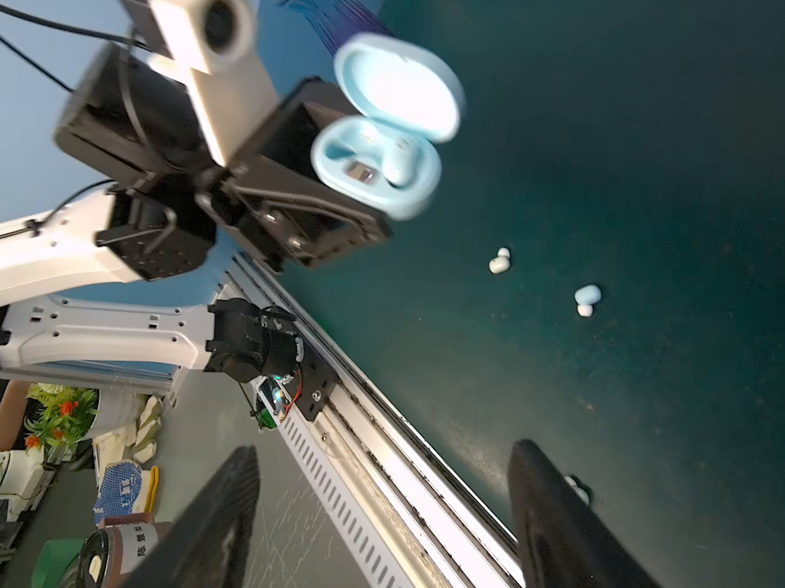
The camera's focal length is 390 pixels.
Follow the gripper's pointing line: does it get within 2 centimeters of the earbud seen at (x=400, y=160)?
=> No
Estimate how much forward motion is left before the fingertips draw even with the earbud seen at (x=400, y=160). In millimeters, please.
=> 88 millimeters
